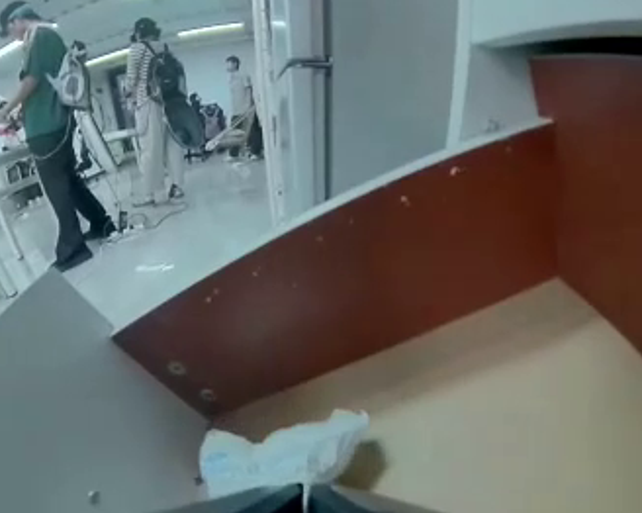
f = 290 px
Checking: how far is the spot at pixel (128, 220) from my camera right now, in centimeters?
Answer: 219.5 cm
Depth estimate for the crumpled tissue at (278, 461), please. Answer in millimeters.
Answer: 103 mm
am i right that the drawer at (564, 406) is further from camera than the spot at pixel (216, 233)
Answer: no
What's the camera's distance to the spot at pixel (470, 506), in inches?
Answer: 3.5 in
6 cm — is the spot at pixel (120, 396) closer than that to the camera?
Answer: no
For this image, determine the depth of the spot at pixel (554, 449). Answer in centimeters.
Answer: 9.2 cm
